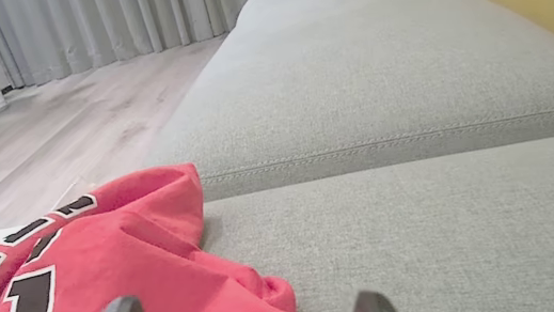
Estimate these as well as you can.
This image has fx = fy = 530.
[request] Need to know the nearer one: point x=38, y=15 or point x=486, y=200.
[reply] point x=486, y=200
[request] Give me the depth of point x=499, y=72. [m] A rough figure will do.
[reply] approximately 0.6 meters
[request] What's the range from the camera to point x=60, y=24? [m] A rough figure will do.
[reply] approximately 3.7 meters
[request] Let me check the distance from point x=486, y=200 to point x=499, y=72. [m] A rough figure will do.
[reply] approximately 0.3 meters
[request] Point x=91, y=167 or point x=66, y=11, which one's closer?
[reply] point x=91, y=167
